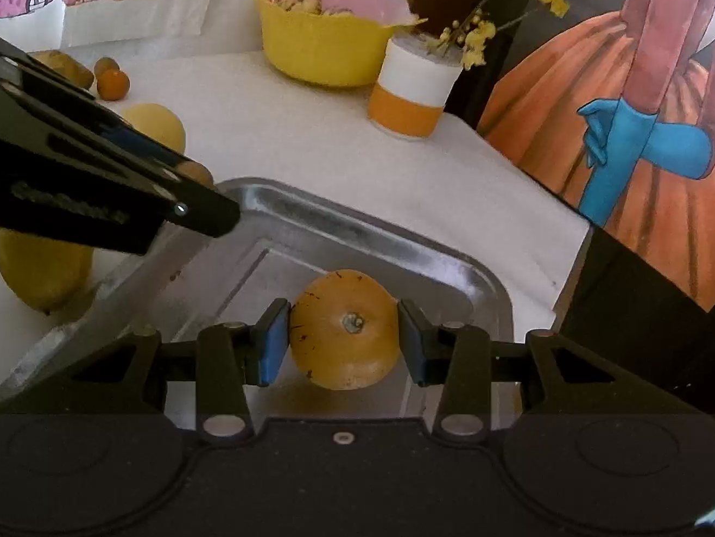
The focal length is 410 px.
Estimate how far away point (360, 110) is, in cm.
46.2
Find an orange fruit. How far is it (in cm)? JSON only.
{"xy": [114, 85], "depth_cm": 32.6}
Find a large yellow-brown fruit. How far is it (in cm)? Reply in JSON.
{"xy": [343, 330], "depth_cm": 13.2}
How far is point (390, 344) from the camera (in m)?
0.134
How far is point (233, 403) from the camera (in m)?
0.062
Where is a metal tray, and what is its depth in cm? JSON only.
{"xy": [292, 237], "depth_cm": 25.9}
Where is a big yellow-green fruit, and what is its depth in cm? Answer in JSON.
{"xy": [150, 119], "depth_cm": 23.0}
